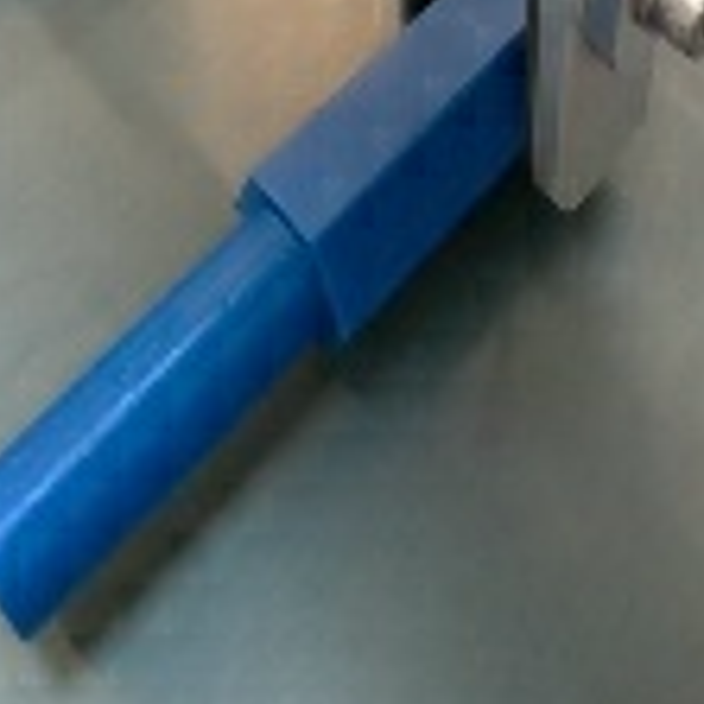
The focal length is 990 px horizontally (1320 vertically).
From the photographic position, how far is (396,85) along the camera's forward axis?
0.459ft

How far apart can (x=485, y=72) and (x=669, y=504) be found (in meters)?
0.052

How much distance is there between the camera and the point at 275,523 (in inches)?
5.14

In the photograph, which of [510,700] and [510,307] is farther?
[510,307]

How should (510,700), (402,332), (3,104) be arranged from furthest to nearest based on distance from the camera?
1. (3,104)
2. (402,332)
3. (510,700)

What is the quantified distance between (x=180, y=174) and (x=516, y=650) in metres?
0.075

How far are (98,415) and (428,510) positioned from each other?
4.2cm

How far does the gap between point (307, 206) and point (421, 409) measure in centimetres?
2.6

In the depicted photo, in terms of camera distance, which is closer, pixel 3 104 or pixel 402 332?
pixel 402 332

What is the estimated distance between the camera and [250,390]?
5.26 inches

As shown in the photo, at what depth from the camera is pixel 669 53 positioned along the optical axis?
0.521 feet

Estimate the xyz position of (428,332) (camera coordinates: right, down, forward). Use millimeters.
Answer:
(11, -2, 140)

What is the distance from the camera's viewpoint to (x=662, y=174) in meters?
0.149

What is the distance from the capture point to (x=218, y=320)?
130mm

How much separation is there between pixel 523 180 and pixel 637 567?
4.9 centimetres

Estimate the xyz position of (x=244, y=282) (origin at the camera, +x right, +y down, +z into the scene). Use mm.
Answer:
(-14, -7, 131)

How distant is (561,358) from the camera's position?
0.137m

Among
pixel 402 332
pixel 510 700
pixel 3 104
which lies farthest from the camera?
pixel 3 104

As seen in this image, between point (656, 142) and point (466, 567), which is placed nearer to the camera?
point (466, 567)

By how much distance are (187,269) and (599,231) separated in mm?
61

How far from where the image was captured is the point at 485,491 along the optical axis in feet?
0.427

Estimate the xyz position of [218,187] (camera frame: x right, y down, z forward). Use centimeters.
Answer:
(-2.0, -1.9, 15.3)

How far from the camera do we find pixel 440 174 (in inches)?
5.55
